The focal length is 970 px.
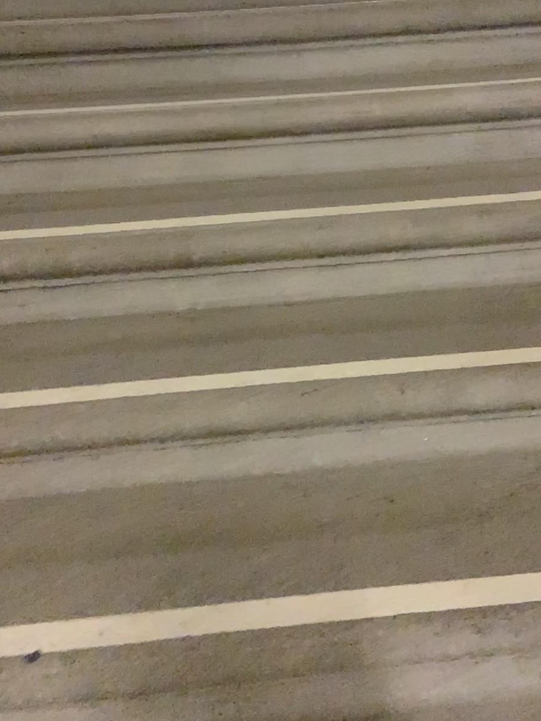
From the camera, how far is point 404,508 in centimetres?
133

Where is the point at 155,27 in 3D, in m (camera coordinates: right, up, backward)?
(-0.25, 0.73, -2.06)

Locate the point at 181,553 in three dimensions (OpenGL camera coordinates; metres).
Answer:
(-0.11, -0.24, -1.26)

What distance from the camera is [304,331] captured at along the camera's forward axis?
1.54 metres

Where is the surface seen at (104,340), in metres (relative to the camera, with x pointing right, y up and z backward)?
(-0.26, 0.03, -1.53)

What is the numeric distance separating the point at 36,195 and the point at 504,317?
2.83 ft

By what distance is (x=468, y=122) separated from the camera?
187 centimetres

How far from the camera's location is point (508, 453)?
55.3 inches

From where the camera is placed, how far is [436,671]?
1169mm

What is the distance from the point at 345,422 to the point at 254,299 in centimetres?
33

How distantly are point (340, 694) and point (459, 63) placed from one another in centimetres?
136

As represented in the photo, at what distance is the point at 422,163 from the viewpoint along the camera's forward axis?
5.82 ft

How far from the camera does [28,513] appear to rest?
4.45 feet

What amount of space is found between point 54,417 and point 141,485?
0.16m

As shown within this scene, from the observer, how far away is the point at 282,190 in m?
1.73

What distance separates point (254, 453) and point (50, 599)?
1.15 feet

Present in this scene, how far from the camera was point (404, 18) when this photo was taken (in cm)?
216
